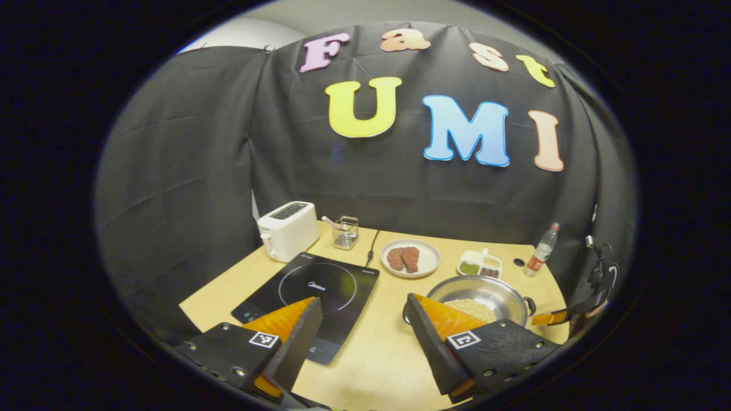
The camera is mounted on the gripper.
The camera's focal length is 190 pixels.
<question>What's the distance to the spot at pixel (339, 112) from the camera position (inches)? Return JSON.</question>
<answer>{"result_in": 28.3}</answer>
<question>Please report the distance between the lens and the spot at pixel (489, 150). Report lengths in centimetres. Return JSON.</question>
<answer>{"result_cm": 60.0}</answer>
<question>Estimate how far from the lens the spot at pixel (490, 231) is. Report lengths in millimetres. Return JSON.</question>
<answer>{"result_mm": 703}</answer>
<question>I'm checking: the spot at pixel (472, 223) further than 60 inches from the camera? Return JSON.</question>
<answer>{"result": false}</answer>
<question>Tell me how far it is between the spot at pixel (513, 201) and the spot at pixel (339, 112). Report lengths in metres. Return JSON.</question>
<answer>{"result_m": 0.918}</answer>
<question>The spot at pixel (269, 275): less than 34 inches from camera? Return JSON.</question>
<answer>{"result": true}</answer>
